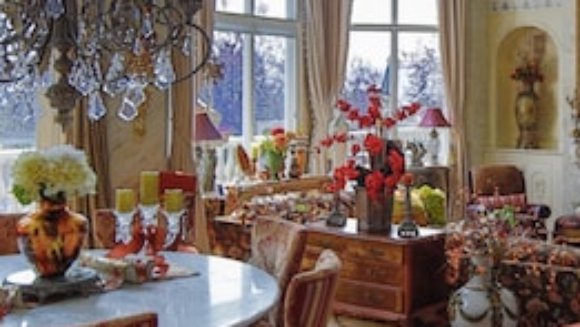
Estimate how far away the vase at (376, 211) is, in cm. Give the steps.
Opposite edges: (374, 189), (374, 235)
Physical size ≈ 29.4 cm
Size in the image = 235 − 189 = 46 px
Focal length ≈ 800 px
Depth = focal length × physical size / size in the image = 800 × 29.4 / 46 = 511.3 cm
